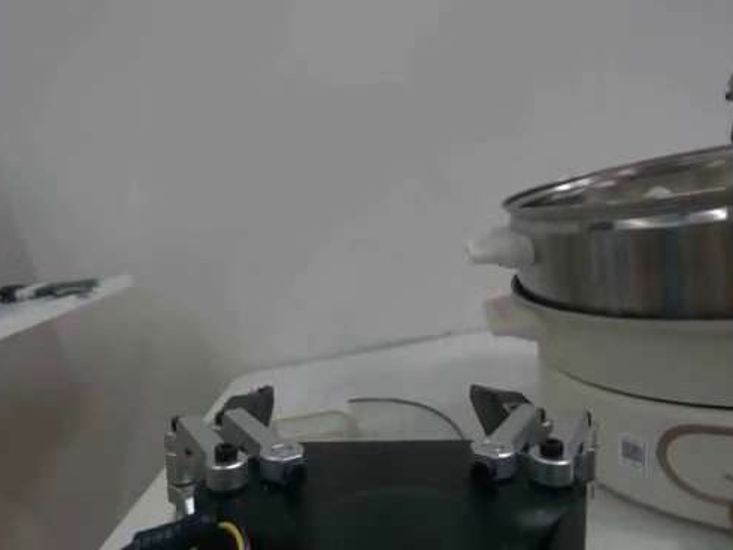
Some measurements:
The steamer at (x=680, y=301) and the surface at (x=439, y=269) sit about 19.2 inches from each other.
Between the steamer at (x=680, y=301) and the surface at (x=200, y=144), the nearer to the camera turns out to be the steamer at (x=680, y=301).
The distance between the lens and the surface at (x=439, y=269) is 30.3 inches.
